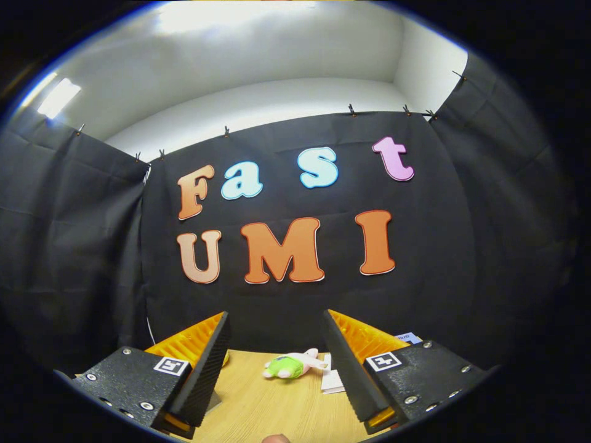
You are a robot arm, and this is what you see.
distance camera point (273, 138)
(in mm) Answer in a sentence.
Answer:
The distance from the camera to point (273, 138) is 1104mm.
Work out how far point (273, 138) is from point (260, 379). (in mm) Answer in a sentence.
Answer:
Point (260, 379) lies at a distance from point (273, 138) of about 1353mm.
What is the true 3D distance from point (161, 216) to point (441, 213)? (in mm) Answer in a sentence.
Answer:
Measured point to point, point (161, 216) and point (441, 213) are 1621mm apart.
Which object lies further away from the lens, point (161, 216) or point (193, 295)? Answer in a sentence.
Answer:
When point (161, 216) and point (193, 295) are compared by camera distance, the farther is point (161, 216).
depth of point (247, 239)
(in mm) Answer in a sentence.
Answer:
The camera is separated from point (247, 239) by 950mm.
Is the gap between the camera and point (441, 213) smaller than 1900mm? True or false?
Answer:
True
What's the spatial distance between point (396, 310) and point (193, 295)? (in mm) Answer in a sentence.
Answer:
As the crow flies, point (396, 310) to point (193, 295) is 1022mm.
